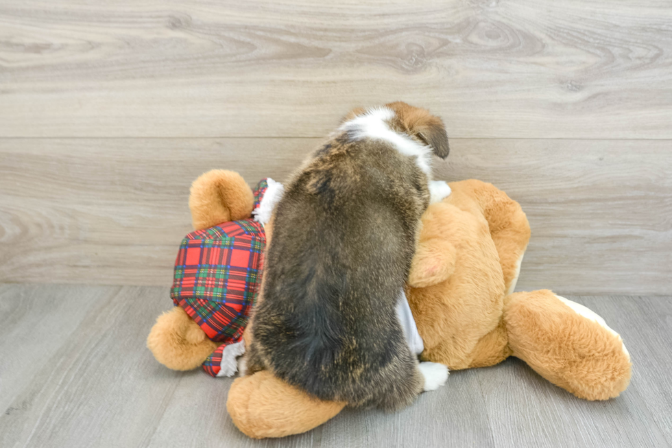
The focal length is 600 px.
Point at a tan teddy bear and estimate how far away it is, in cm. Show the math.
Position in the image: (455, 317)
Edge pixels: (153, 348), (596, 314)
Apparent span = sqrt((596 - 153)^2 + (348 - 314)^2) = 444 px
Actual span ≈ 38.7 cm
Depth = focal length * actual span / apparent span = 600 * 38.7 / 444 = 52.3 cm
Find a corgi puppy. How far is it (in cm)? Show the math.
Position in the image: (350, 261)
Edge pixels: (321, 398), (385, 104)
Apparent span = sqrt((385 - 321)^2 + (398 - 104)^2) = 301 px
Actual span ≈ 24.0 cm
Depth = focal length * actual span / apparent span = 600 * 24.0 / 301 = 47.8 cm
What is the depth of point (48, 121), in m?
0.631
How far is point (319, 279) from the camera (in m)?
0.462
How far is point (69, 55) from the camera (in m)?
0.602
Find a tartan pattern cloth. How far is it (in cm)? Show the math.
Position in the image: (221, 278)
Edge pixels: (203, 367), (262, 180)
Apparent span = sqrt((262 - 203)^2 + (367 - 180)^2) = 196 px
Actual span ≈ 18.1 cm
Depth = focal length * actual span / apparent span = 600 * 18.1 / 196 = 55.4 cm
